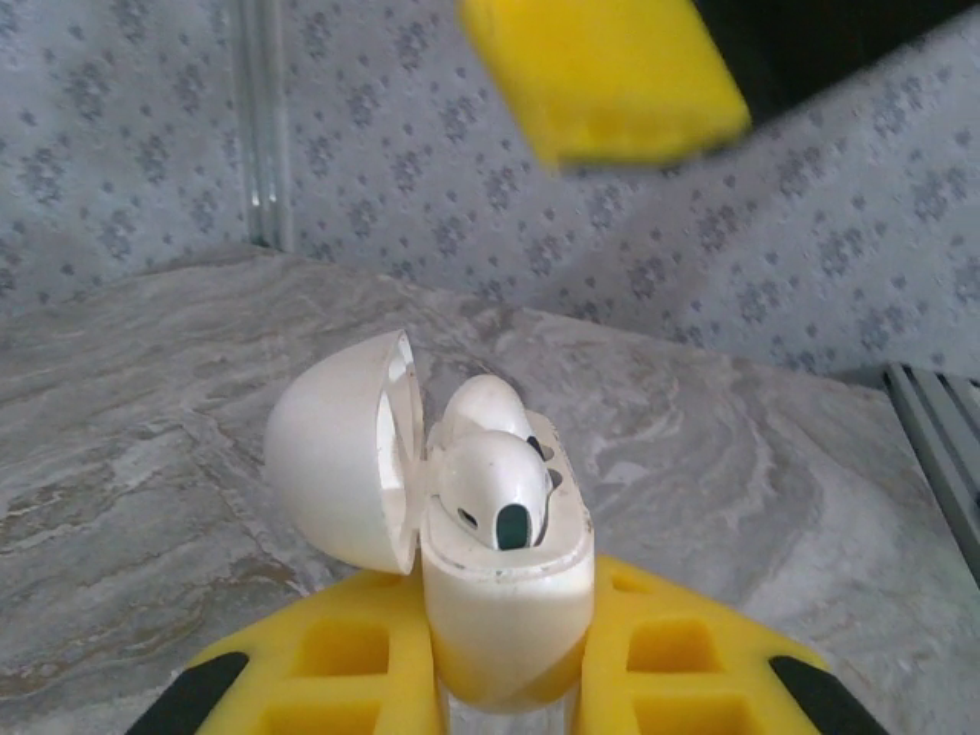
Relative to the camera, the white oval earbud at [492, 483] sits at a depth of 6 centimeters.
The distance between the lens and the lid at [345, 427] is 6 centimeters.
